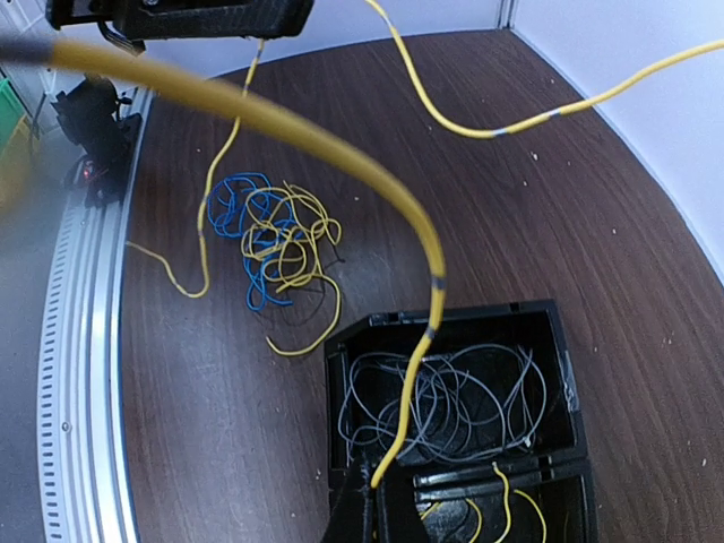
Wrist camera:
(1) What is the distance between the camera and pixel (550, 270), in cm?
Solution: I'd estimate 36.4 cm.
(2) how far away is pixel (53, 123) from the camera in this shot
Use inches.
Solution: It's about 22.1 in away.
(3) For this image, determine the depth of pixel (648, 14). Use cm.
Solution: The depth is 34.8 cm.
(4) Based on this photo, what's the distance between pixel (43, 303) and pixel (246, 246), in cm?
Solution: Roughly 29.3 cm in a straight line.
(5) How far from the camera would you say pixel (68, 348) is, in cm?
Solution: It's 33.6 cm away.
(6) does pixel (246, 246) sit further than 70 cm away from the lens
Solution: no
